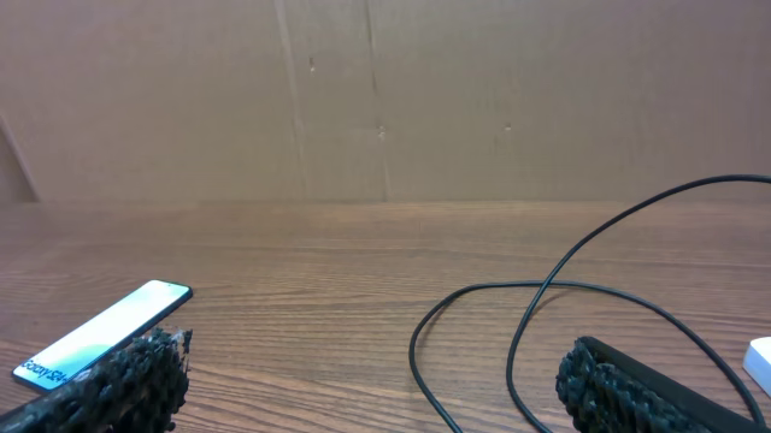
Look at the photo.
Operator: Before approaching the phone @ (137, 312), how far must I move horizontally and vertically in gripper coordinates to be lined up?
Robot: 273 mm left, 206 mm down
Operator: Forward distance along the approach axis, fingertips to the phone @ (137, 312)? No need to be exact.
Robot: 273 mm
